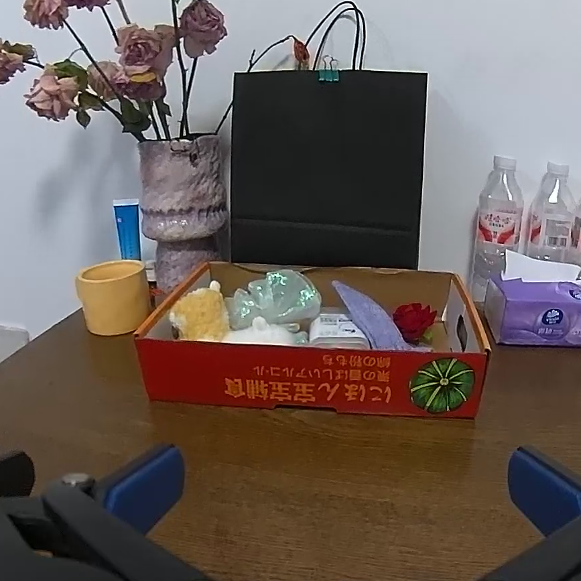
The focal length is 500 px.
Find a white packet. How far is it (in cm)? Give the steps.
Pixel: (338, 330)
Edges: (311, 329), (362, 331)
Apparent size = sqrt((362 - 311)**2 + (331 - 329)**2) = 51 px
Physical size ~ 5.3 cm
Depth = focal length * physical size / apparent size = 500 * 5.3 / 51 = 52.0 cm
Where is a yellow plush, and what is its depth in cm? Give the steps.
Pixel: (200, 317)
Edges: (172, 325), (225, 307)
Apparent size = sqrt((225 - 172)**2 + (325 - 307)**2) = 56 px
Physical size ~ 5.6 cm
Depth = focal length * physical size / apparent size = 500 * 5.6 / 56 = 50.0 cm
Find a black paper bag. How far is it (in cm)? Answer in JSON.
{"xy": [326, 169], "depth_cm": 60.2}
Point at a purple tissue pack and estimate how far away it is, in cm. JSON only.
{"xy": [541, 313], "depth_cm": 58.1}
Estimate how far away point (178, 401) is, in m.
0.467
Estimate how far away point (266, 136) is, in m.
0.599
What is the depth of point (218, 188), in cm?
69.0
